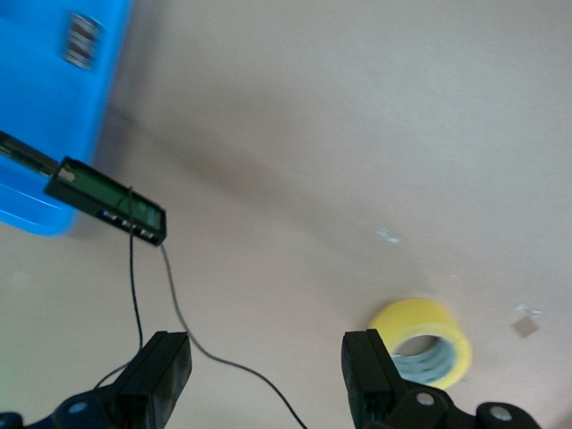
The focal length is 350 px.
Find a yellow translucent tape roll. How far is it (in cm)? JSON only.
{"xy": [441, 365], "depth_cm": 42.1}
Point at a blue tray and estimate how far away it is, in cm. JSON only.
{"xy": [52, 98], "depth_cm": 35.6}
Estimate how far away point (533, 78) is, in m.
0.33
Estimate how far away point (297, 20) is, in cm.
32.2
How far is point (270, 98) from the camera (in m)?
0.35
